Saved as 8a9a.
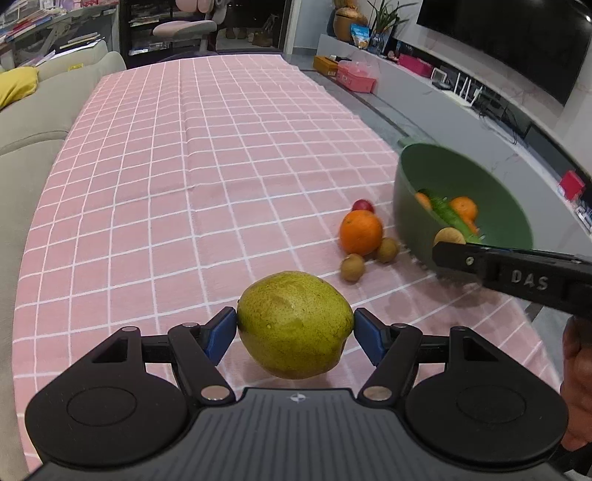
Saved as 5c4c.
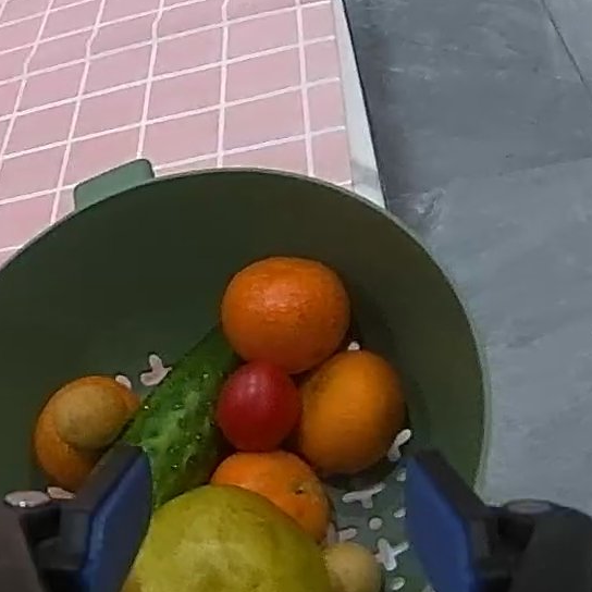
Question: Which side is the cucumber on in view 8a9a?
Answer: Right

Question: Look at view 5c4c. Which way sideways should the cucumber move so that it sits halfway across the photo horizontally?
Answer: Right

